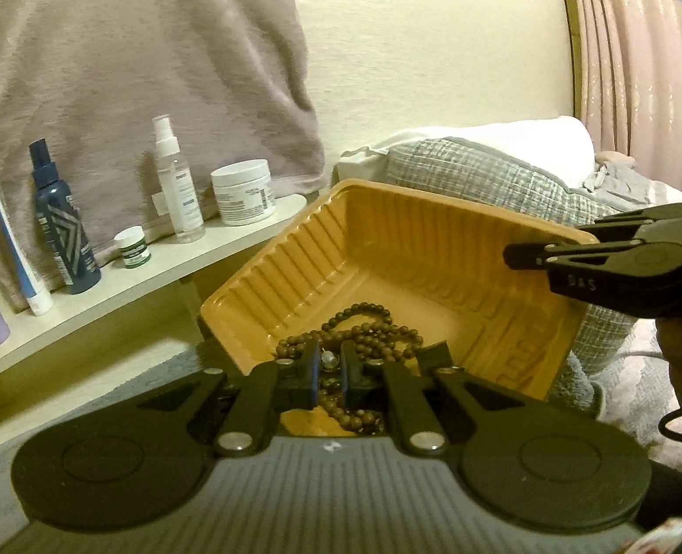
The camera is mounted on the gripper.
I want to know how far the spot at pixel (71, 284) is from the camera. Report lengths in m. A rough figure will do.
0.23
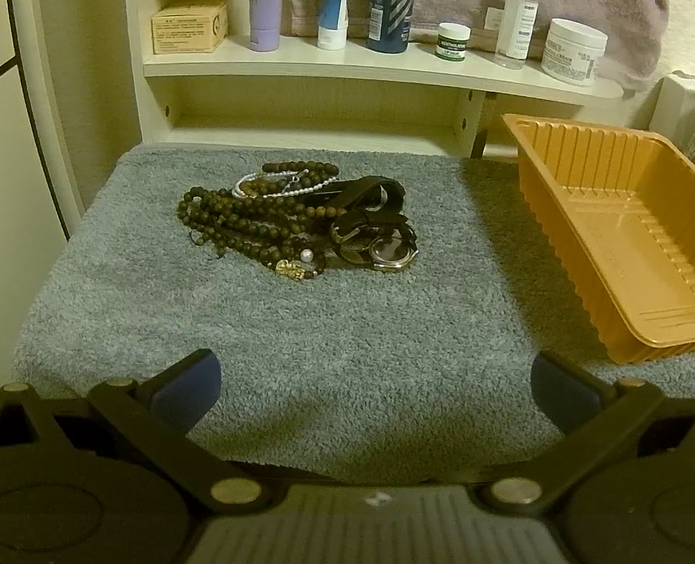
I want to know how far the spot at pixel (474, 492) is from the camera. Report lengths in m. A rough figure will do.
0.06
